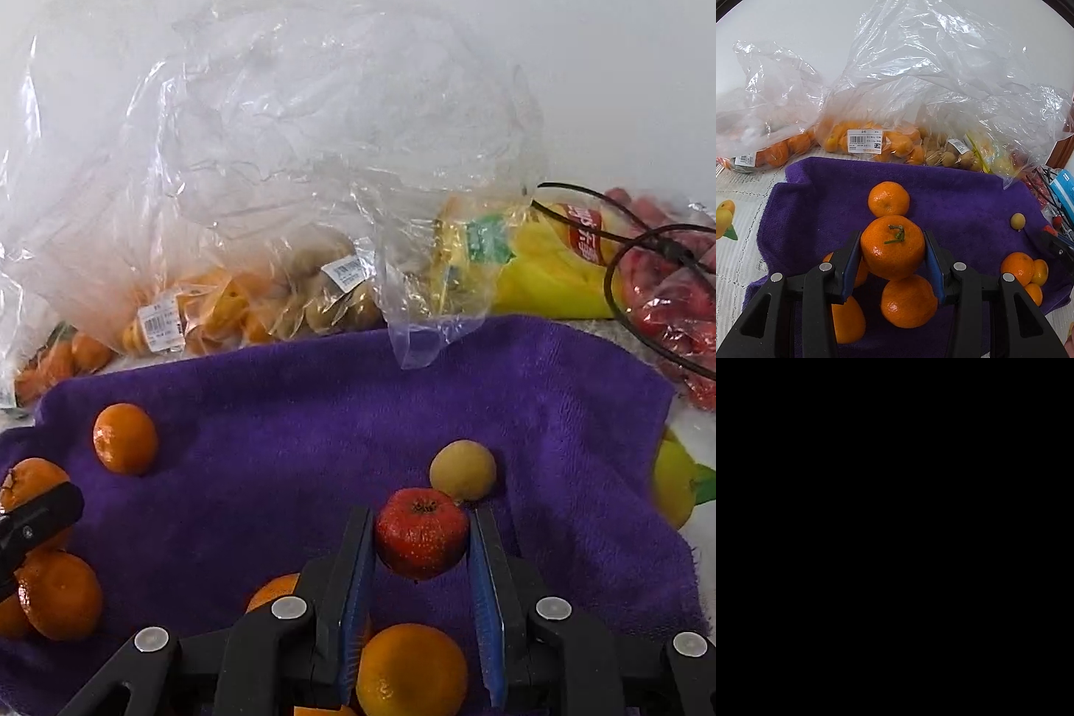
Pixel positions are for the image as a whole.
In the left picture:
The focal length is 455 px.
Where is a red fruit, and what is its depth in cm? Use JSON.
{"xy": [419, 533], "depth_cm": 10.7}
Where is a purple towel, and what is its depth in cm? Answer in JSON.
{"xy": [293, 435], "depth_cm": 22.4}
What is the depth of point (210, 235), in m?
0.243
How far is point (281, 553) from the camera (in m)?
0.175
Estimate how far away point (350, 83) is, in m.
0.158
